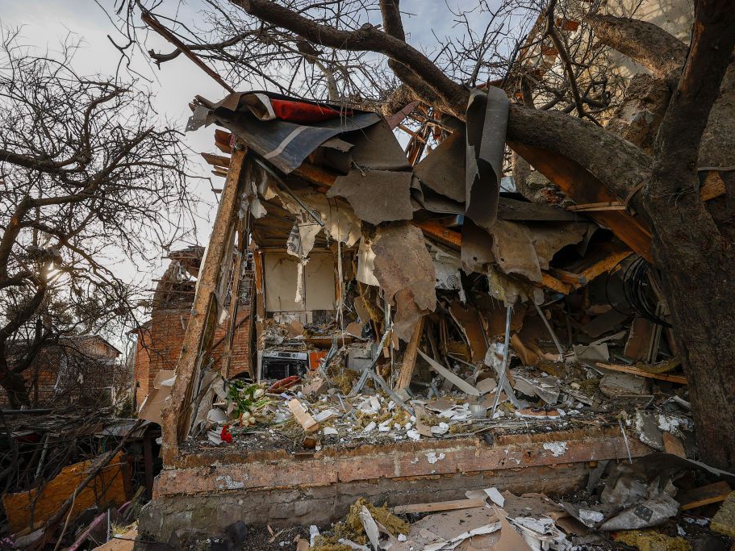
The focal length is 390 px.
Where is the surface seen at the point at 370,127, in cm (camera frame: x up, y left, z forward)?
(166, -3, 434)

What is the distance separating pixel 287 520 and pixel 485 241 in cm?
315

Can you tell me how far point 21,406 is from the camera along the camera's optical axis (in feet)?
25.1

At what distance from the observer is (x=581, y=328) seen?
16.7 feet

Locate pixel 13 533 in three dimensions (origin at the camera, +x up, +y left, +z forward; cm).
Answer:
(-358, 492, 516)

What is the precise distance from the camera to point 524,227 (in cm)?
422

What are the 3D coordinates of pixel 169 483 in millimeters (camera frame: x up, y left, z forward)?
(-1576, 1500, 2867)

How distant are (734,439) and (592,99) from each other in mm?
6514

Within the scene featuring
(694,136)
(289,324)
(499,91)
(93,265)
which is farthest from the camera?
(289,324)

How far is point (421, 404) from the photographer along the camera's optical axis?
404cm

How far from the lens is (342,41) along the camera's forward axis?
126 inches

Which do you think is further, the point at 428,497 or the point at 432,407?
the point at 432,407

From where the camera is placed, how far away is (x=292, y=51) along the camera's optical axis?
3281 mm

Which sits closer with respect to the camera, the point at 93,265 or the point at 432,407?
the point at 432,407

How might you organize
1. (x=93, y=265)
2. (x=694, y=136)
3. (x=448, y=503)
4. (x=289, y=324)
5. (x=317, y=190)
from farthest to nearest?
1. (x=289, y=324)
2. (x=93, y=265)
3. (x=317, y=190)
4. (x=448, y=503)
5. (x=694, y=136)

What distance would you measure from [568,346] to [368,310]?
2645mm

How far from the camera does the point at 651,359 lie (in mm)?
4282

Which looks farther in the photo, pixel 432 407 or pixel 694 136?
pixel 432 407

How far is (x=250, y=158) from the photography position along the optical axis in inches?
161

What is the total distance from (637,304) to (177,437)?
186 inches

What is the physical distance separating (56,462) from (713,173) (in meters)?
9.04

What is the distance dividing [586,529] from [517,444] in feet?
2.24

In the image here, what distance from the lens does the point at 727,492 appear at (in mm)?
2812
